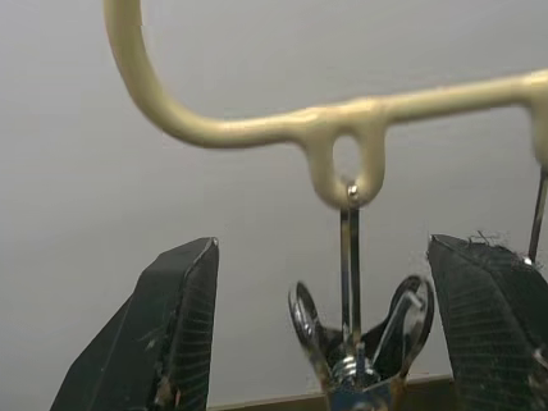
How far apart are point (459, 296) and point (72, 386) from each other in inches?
2.54

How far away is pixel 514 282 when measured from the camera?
0.07m

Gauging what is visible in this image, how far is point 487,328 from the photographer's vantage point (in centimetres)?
7.6

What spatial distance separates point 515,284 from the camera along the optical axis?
74 mm

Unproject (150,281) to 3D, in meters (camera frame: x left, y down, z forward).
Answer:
(0.020, 0.012, 0.080)

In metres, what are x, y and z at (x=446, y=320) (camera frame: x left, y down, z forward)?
(-0.034, 0.023, 0.098)

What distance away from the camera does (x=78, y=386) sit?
6.5 cm

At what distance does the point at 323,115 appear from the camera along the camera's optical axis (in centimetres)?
10.7

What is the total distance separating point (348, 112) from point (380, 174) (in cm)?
2.1

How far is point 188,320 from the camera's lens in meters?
0.07

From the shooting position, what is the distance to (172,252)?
0.09m

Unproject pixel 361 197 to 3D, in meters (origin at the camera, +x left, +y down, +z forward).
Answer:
(-0.021, -0.002, 0.122)

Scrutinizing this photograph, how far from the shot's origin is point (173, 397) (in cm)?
6.5

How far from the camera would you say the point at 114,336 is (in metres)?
0.07
